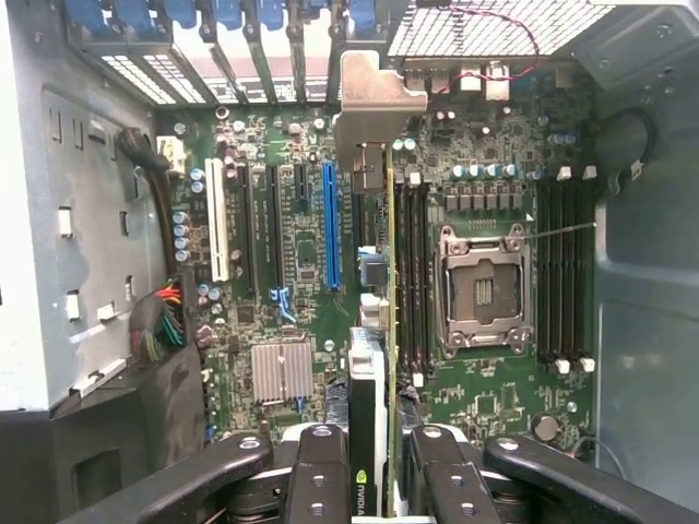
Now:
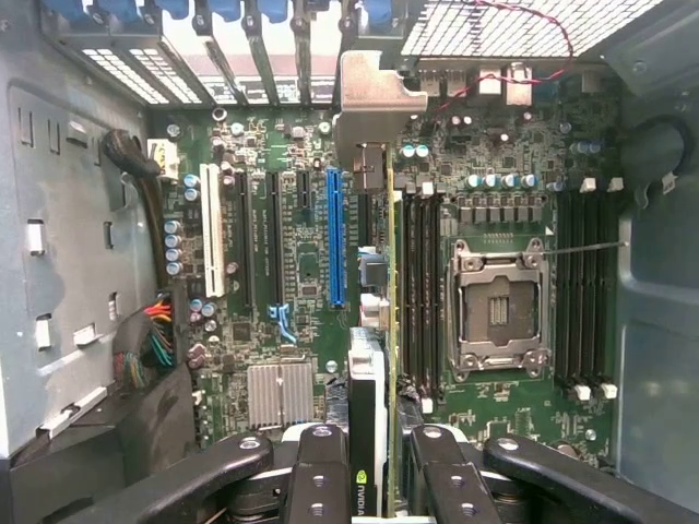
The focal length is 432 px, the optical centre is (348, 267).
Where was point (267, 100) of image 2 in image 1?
[265, 100]
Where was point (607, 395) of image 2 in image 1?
[586, 369]
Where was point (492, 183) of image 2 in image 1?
[475, 173]
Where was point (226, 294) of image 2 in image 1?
[230, 279]
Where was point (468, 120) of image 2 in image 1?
[451, 115]
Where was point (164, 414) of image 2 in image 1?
[177, 385]
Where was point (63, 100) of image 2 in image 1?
[85, 102]
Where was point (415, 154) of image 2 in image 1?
[403, 147]
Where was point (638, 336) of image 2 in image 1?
[613, 313]
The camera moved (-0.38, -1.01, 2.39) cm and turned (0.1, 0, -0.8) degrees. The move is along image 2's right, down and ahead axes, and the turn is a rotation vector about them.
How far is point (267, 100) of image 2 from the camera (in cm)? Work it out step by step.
Same point in image 1: (265, 100)
Lens distortion: small
Corrected for the turn = (265, 100) rotated by (-0.1, 0, 0.8) degrees = (267, 100)
Shift in x = 267 − 267 = 0 px, too small to triangulate
Depth ≈ 27.6 cm
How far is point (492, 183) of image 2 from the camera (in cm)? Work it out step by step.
Same point in image 1: (475, 173)
Lens distortion: small
Corrected for the turn = (475, 173) rotated by (-0.1, 0, 0.8) degrees = (476, 176)
Shift in x = 476 − 492 = -16 px
Pixels from centre = 476 − 348 = 128 px
Depth = (focal length × move right − pixels from centre × move ahead) ÷ shift = (432 × (-0.38) − 128 × 2.39) ÷ (-16) = (-164.16 − 305.92) ÷ (-16) = -470.08 ÷ (-16) = 29.4 cm
